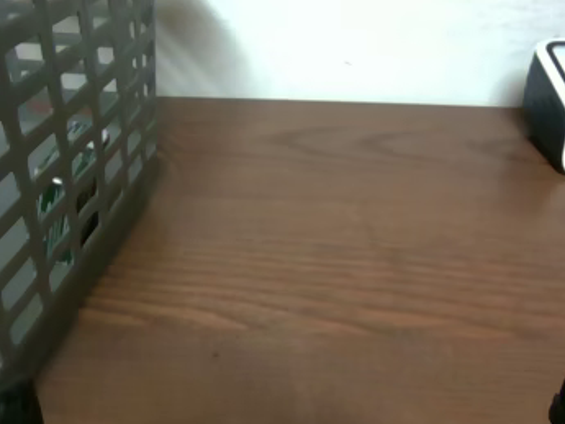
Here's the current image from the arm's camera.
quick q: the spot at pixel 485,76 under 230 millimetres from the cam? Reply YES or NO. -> NO
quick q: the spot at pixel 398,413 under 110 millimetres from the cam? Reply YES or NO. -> NO
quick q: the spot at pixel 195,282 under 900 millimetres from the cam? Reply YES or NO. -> YES
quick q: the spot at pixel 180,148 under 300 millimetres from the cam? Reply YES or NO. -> NO
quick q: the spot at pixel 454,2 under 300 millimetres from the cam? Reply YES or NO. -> NO
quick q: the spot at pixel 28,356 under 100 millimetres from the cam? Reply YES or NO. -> NO
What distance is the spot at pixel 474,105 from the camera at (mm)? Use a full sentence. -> Seen from the camera, the spot at pixel 474,105 lies at a depth of 593 millimetres.
